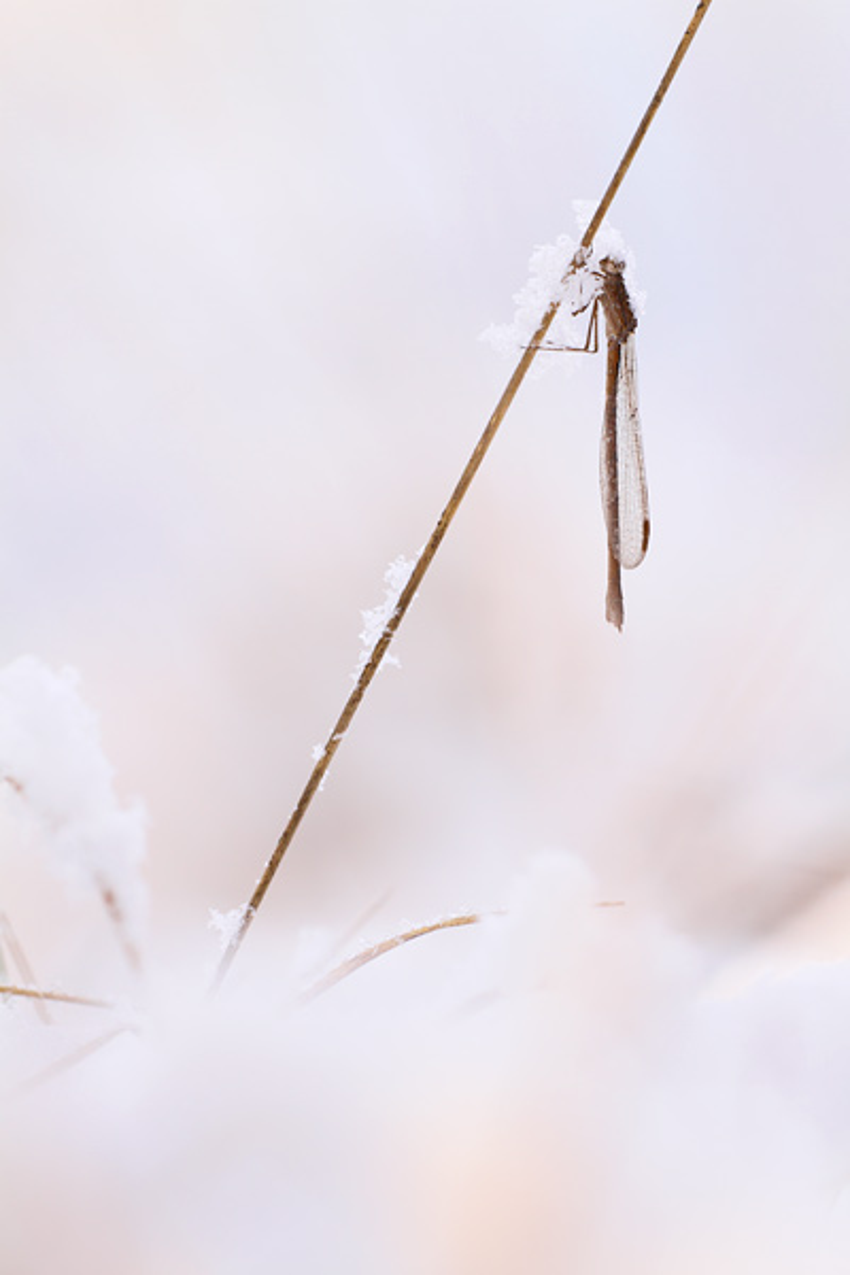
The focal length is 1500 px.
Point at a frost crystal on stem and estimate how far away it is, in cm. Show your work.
Pixel: (383, 613)
Edge pixels: (355, 681), (404, 557)
Size in pixels = √((404 − 355)² + (681 − 557)²) = 133 px
Physical size ≈ 1.3 cm
Depth = focal length × physical size ÷ size in pixels = 1500 × 1.3 ÷ 133 = 14.7 cm
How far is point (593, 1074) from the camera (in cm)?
12.1
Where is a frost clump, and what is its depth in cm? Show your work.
Pixel: (562, 292)
Edge pixels: (508, 353), (613, 228)
Size in pixels = √((613 − 508)² + (353 − 228)²) = 163 px
Physical size ≈ 1.7 cm
Depth = focal length × physical size ÷ size in pixels = 1500 × 1.7 ÷ 163 = 15.6 cm
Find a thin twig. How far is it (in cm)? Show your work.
Pixel: (409, 938)
Edge pixels: (302, 997), (621, 899)
Size in pixels = √((621 − 302)² + (997 − 899)²) = 334 px
Physical size ≈ 3.0 cm
Depth = focal length × physical size ÷ size in pixels = 1500 × 3.0 ÷ 334 = 13.5 cm
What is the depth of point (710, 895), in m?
0.228
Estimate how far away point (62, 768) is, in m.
0.137
